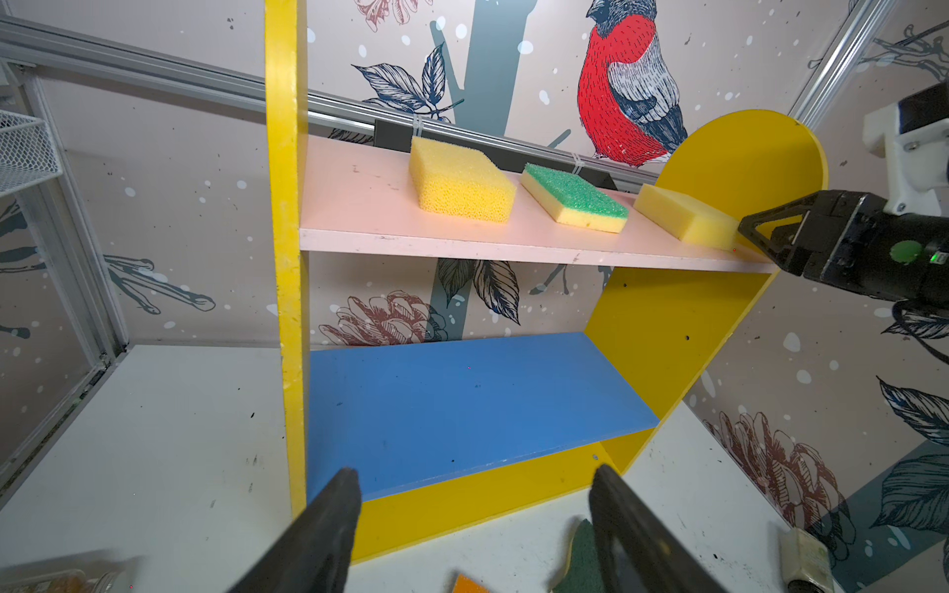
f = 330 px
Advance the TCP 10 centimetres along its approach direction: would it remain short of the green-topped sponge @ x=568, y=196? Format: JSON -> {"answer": true}
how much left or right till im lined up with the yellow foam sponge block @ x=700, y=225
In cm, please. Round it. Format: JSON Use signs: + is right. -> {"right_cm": 24}
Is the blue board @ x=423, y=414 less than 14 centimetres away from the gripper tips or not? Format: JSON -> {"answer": false}
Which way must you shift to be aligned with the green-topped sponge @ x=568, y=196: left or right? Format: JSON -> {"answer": "right"}
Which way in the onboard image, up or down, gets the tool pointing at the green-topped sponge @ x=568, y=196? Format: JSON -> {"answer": "up"}
